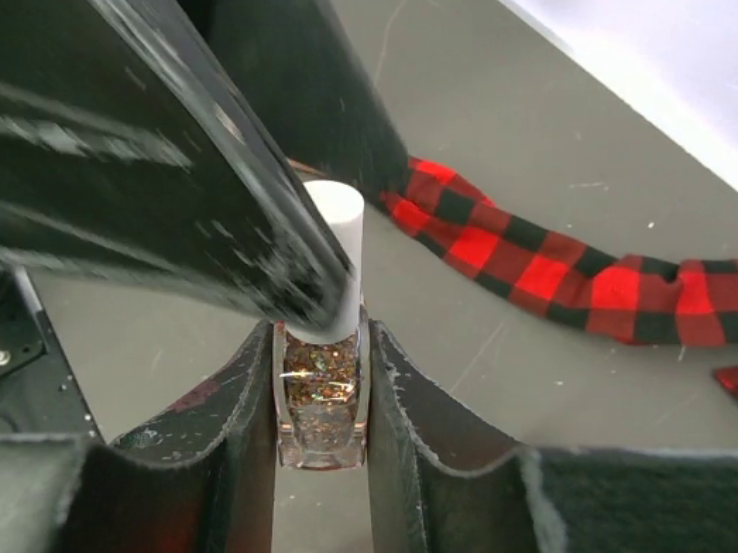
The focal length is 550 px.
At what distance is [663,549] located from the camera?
32 mm

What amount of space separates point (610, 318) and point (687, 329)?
6.5cm

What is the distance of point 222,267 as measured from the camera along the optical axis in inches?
3.51

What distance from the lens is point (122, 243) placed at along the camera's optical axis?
0.294 ft

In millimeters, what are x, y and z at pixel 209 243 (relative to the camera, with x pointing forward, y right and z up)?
(87, -25, 5)

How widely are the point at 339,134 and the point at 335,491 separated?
15.48 inches

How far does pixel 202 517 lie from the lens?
5.0 cm

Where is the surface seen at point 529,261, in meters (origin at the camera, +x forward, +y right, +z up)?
(0.552, 0.157, 0.015)

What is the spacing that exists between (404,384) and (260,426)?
0.029 m

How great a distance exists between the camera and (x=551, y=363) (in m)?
0.536

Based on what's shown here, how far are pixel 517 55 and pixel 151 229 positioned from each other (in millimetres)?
743

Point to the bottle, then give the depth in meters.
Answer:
(322, 405), 0.115 meters

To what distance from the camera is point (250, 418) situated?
0.085 metres

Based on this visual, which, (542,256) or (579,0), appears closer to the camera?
(542,256)

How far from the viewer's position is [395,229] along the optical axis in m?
0.597

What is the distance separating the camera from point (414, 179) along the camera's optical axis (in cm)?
56.6

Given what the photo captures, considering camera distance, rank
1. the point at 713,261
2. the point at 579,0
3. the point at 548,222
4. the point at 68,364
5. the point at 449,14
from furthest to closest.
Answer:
the point at 449,14, the point at 579,0, the point at 548,222, the point at 713,261, the point at 68,364

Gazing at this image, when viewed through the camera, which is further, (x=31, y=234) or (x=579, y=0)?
(x=579, y=0)
